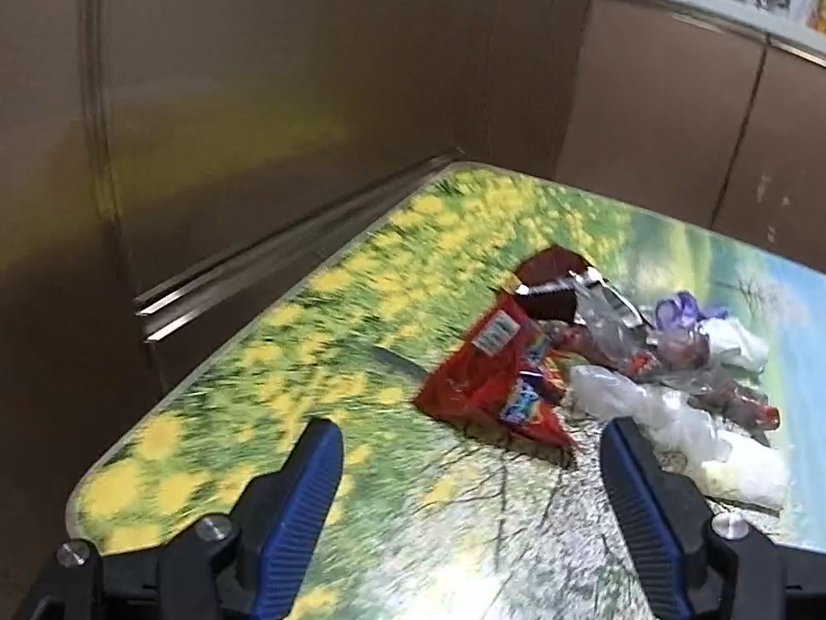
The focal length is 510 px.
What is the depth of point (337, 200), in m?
0.576
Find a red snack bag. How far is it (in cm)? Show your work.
Location: (490, 378)
Opposite edges: (459, 347), (570, 443)
Apparent size = √((570 - 459)² + (443 - 347)²) = 147 px
Physical size ≈ 8.2 cm
Depth = focal length × physical size / apparent size = 510 × 8.2 / 147 = 28.4 cm
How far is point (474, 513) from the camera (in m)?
0.243
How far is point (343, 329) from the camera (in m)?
0.351
